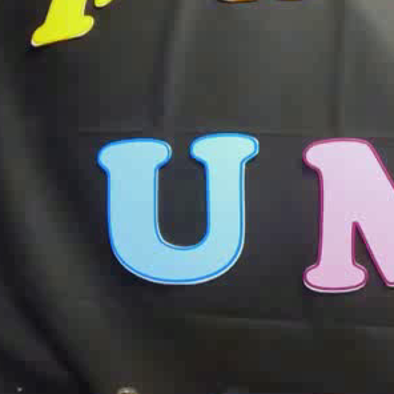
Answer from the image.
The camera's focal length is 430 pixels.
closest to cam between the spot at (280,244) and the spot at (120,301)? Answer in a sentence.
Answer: That's the spot at (280,244).
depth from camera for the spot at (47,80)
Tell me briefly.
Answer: 98.0 centimeters.
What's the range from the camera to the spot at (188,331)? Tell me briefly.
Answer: 81.5 centimeters or so.
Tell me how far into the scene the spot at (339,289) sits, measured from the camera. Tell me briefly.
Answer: About 71.2 centimeters from the camera.
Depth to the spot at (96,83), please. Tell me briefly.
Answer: Close to 92.2 centimeters.
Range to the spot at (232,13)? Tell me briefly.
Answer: Close to 82.0 centimeters.
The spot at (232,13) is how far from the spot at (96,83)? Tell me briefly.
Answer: Somewhere around 33.8 centimeters.
